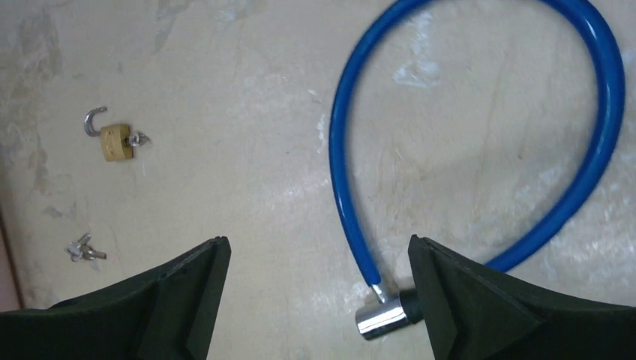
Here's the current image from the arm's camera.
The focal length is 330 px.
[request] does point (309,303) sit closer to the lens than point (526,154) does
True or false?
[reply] false
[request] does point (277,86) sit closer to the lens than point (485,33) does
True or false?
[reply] false
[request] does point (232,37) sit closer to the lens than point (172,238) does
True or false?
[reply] true
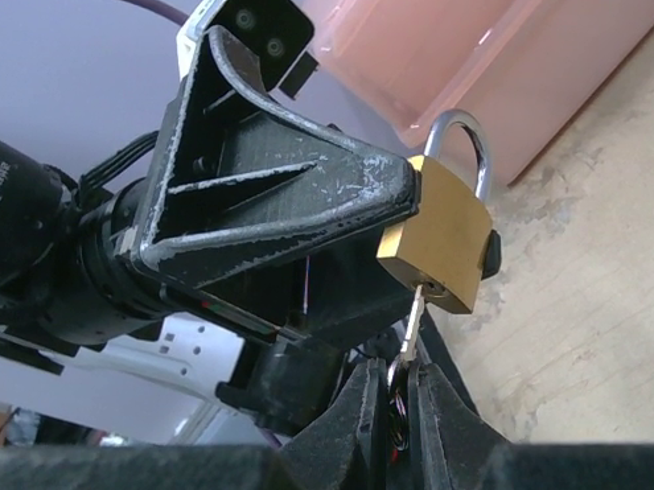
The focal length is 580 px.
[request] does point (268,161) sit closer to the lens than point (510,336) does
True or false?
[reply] true
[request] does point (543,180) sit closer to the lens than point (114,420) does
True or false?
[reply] true
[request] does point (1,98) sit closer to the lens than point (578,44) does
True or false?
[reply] false
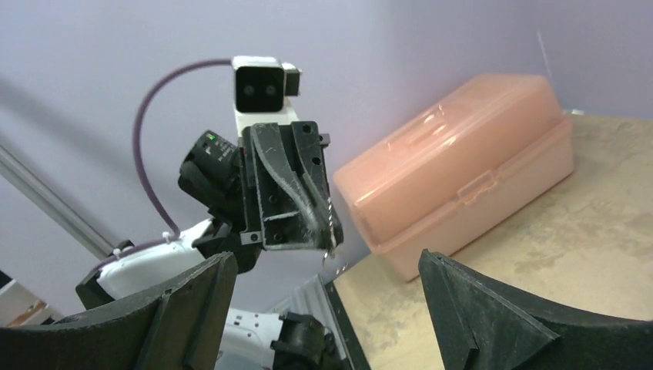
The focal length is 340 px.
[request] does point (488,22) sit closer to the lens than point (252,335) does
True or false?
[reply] false
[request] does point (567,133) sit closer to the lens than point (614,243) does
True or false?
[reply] false
